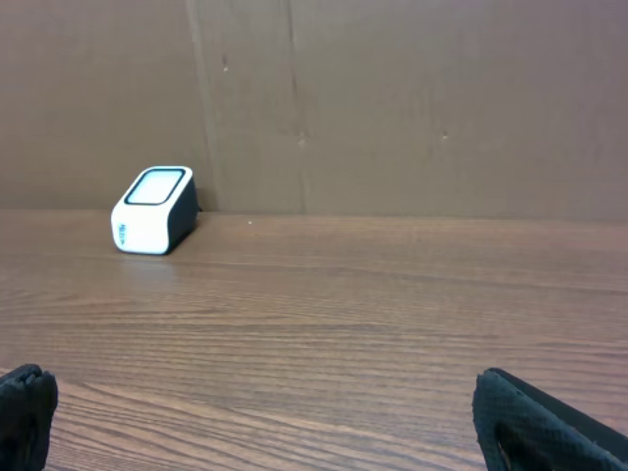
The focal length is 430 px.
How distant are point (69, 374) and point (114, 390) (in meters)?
0.054

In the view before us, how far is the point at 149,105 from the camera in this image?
64.3 cm

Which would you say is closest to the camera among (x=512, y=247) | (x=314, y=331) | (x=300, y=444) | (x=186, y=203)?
(x=300, y=444)

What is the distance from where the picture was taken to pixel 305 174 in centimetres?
64.1

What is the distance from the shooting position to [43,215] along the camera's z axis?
738 millimetres

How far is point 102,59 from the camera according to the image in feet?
2.057

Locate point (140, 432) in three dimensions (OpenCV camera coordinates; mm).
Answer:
(-130, 148, 307)

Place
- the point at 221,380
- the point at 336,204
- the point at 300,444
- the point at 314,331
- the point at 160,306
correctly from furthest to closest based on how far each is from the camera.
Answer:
the point at 336,204 → the point at 160,306 → the point at 314,331 → the point at 221,380 → the point at 300,444

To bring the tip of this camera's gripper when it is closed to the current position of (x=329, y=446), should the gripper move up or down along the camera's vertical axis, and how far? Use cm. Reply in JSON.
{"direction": "down", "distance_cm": 11.2}

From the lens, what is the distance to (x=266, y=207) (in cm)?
67.7

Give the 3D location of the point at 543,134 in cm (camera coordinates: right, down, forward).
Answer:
(28.4, -12.7, 55.6)

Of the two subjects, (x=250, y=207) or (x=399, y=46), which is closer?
(x=399, y=46)

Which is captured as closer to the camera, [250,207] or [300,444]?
[300,444]

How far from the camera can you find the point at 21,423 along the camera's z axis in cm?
7.4

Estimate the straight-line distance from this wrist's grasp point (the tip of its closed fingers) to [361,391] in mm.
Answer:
264

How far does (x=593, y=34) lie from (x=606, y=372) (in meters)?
0.372

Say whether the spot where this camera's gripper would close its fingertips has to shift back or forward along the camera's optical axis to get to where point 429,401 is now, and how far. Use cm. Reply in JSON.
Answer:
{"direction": "forward", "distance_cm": 23.5}

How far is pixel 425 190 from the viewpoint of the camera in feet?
2.024

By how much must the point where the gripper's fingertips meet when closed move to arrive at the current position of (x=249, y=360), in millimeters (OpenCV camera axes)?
(-49, 77, 280)

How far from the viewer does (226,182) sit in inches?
26.49

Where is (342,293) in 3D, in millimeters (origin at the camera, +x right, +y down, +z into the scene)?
(29, 63, 464)

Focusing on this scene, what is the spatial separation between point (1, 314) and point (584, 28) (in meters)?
0.734

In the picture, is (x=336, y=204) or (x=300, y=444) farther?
(x=336, y=204)

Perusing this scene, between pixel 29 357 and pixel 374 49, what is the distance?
0.526 m

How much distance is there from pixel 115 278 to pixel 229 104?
0.295m

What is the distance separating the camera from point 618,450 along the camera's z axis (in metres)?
0.066

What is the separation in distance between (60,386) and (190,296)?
6.23 inches
